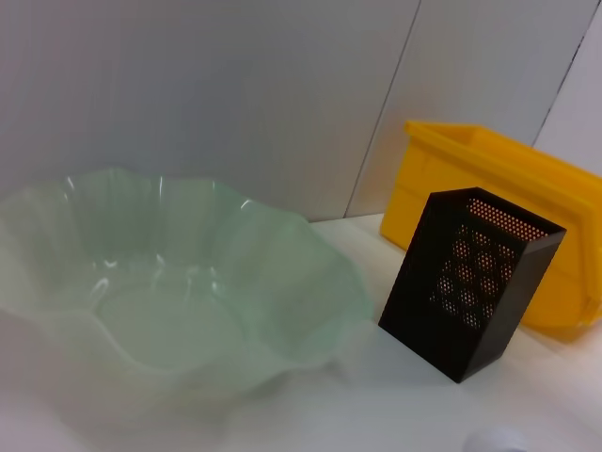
<question>Hey, how wide's the pen holder (cm)? Just the number.</question>
<answer>9.4</answer>
<question>Can I get the width of the trash can (cm)? Just the number.</question>
<answer>9.4</answer>
<question>how far apart the fruit plate @ (169,302) and the trash can @ (508,207)
Report lengths in cm. Just the number.</question>
<answer>24.7</answer>
